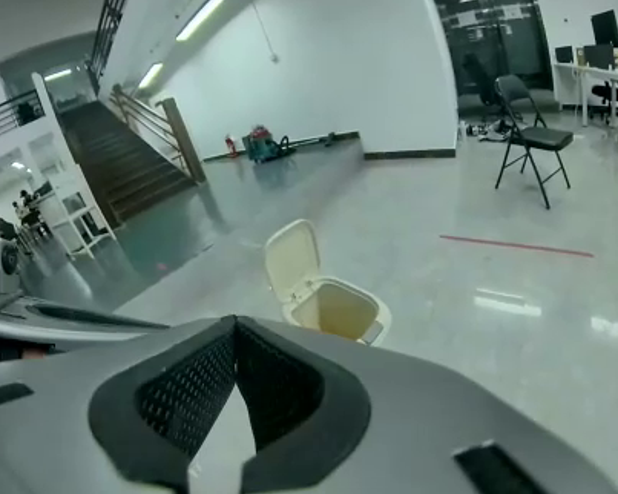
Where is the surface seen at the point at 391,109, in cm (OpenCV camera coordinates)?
(95.6, -140.5, 226.5)

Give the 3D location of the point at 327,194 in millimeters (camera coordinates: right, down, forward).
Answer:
(182, -489, 2184)

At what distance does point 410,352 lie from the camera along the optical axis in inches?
34.65

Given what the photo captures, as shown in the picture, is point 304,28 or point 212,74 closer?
point 304,28

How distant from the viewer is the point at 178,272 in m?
1.14

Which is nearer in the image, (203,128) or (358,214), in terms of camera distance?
(358,214)

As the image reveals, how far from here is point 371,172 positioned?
95.61 inches

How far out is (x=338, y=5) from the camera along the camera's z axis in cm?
172.7

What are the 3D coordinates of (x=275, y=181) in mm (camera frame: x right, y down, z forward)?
(-292, -591, 2045)

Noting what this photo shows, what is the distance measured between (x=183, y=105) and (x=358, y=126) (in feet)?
12.31

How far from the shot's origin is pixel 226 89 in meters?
3.08

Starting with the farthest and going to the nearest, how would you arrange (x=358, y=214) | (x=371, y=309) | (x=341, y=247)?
(x=358, y=214) > (x=341, y=247) > (x=371, y=309)

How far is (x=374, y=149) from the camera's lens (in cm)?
263.9

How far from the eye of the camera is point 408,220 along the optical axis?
158.7cm

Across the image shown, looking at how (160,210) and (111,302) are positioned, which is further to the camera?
(160,210)

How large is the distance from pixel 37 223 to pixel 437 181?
648.7 centimetres

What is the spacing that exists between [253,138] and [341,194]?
144.3 centimetres

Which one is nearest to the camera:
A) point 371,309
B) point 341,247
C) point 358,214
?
point 371,309

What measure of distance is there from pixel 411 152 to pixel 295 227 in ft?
7.78

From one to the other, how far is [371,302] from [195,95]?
4703 mm

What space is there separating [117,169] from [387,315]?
3.77m

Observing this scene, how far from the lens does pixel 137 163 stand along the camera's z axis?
2711 millimetres

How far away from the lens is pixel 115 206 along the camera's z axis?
219.5 centimetres
